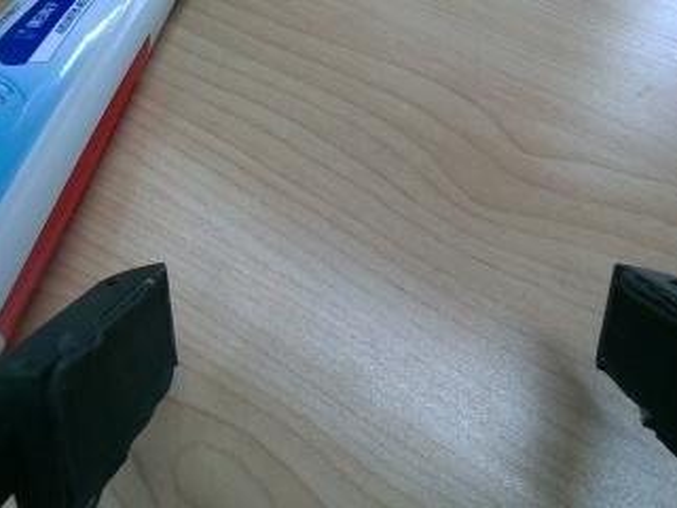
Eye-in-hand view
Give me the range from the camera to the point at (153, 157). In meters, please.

About 0.14 m.

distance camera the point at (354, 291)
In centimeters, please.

About 12 cm.

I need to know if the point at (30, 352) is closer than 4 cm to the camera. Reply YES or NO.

NO.

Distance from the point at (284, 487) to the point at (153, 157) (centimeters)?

About 10 cm.

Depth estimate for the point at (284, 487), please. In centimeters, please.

About 10 cm.

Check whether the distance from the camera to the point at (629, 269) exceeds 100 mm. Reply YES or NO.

NO.

